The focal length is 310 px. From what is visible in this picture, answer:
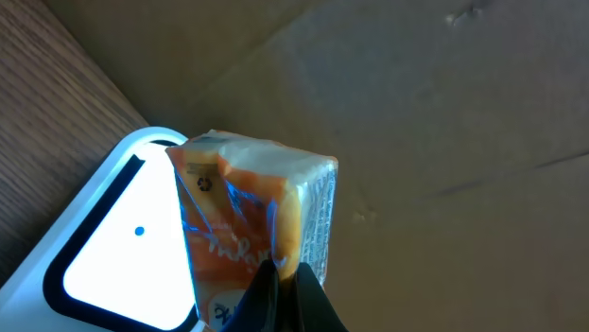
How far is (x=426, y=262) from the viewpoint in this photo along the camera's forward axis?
24.0cm

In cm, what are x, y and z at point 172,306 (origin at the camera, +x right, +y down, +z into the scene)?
(-5.8, 6.7, 14.4)

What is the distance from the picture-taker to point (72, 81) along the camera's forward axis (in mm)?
209

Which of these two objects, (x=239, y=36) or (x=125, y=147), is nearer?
(x=125, y=147)

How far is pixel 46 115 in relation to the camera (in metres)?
0.190

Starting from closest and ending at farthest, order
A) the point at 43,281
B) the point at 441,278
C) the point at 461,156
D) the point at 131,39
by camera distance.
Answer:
the point at 43,281 → the point at 461,156 → the point at 131,39 → the point at 441,278

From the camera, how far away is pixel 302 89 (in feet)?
0.646

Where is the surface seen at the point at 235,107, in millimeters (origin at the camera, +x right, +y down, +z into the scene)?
(-42, -43, 222)

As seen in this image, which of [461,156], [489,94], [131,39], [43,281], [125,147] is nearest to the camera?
[43,281]

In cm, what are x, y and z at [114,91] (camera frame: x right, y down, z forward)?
(-13.7, -5.7, 23.0)

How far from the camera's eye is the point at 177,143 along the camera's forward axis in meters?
0.153

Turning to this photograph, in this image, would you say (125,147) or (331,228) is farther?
(331,228)

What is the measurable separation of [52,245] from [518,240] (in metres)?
0.257

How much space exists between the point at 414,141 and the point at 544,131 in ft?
0.210

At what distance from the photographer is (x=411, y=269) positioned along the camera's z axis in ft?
0.820

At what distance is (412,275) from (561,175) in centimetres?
12.9

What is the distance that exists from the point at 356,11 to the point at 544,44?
89mm

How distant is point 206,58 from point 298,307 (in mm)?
187

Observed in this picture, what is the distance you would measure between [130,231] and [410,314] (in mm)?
254

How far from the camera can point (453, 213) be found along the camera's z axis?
0.208m

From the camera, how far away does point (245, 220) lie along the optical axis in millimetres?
93

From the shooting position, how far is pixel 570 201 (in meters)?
0.176
